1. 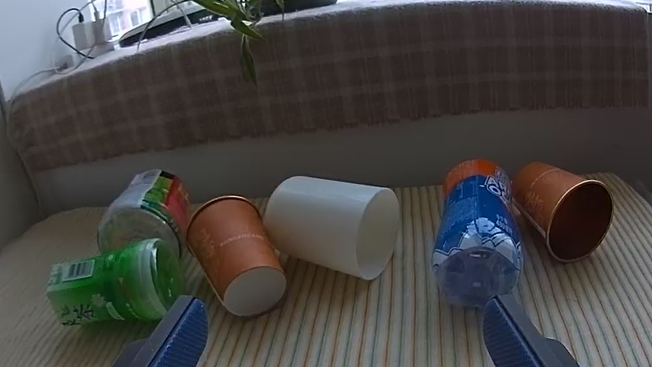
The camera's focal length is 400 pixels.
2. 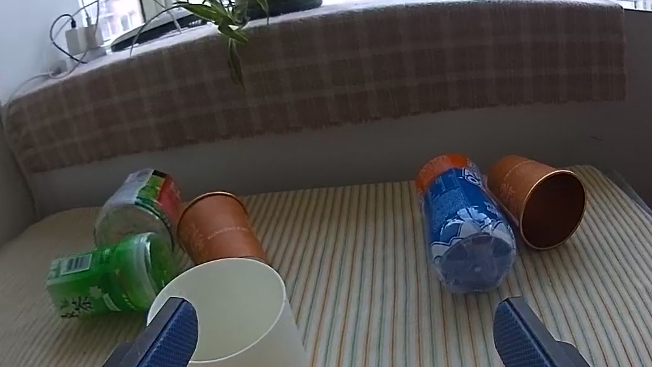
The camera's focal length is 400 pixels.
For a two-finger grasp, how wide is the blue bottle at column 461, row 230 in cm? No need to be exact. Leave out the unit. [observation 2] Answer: 6
